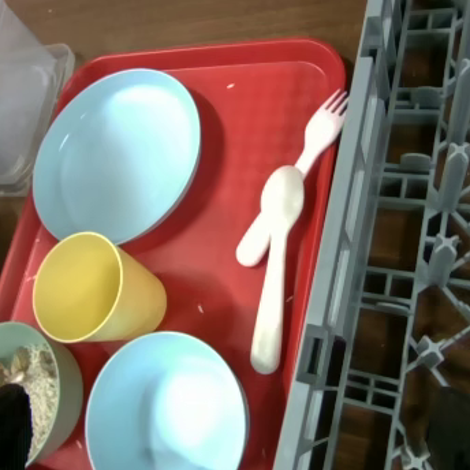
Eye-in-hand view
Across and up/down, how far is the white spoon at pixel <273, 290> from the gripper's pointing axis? Right: 3.3 cm, down: 9.7 cm
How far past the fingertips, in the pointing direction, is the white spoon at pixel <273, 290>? 21.6 cm
